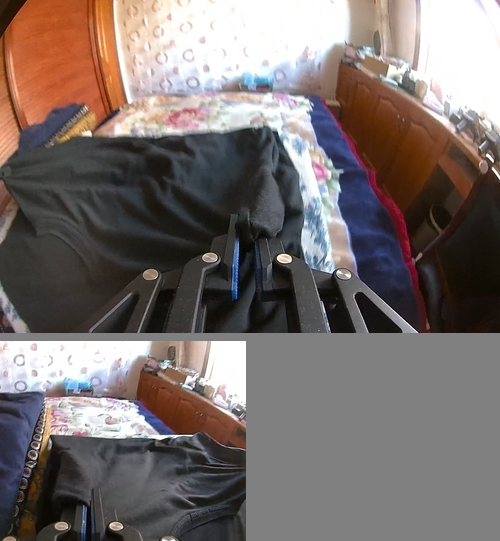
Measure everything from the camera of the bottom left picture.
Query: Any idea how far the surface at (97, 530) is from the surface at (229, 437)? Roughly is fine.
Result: About 148cm.
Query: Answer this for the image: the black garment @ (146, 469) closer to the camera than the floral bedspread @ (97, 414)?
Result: Yes.
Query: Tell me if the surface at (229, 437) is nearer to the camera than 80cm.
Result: No.
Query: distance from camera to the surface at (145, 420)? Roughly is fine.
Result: About 125cm.
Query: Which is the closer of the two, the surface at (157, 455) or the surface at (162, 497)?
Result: The surface at (162, 497).
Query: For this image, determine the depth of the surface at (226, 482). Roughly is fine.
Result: About 31cm.
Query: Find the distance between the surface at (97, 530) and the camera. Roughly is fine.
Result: About 8cm.
